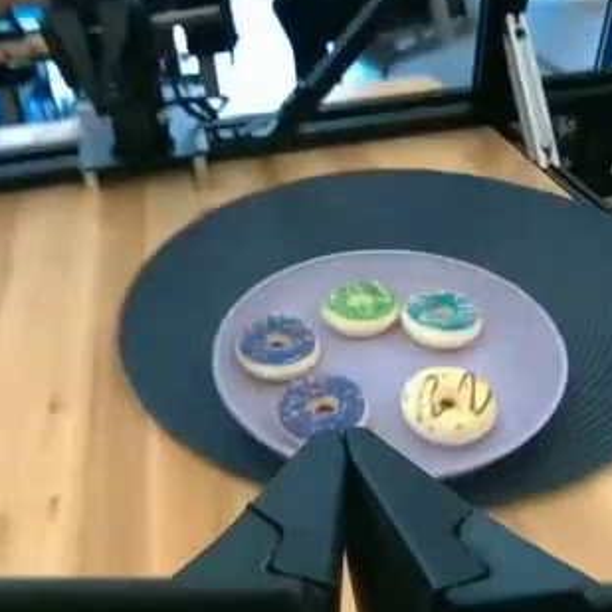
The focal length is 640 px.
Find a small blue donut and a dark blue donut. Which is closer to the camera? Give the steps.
Small blue donut: at (325, 403), depth: about 34.7 cm
Dark blue donut: at (276, 341), depth: about 38.7 cm
Depths: 34.7 < 38.7
Closer: small blue donut
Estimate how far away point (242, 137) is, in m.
0.655
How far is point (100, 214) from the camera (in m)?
0.586
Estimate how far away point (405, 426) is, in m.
0.347
